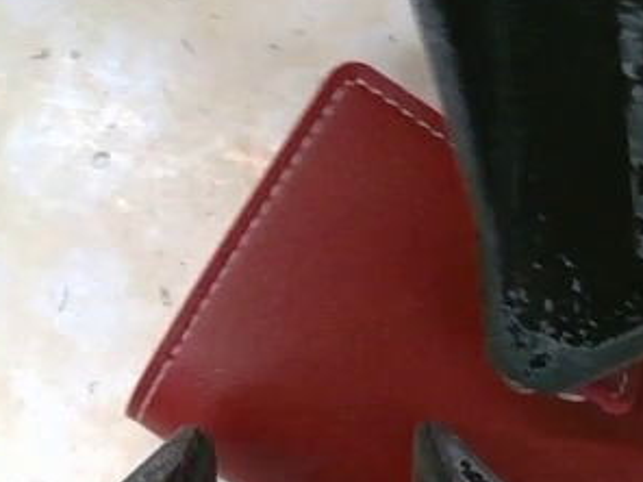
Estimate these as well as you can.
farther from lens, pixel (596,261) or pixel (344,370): Pixel (344,370)
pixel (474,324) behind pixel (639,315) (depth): 42 mm
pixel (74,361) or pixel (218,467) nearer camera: Pixel (218,467)
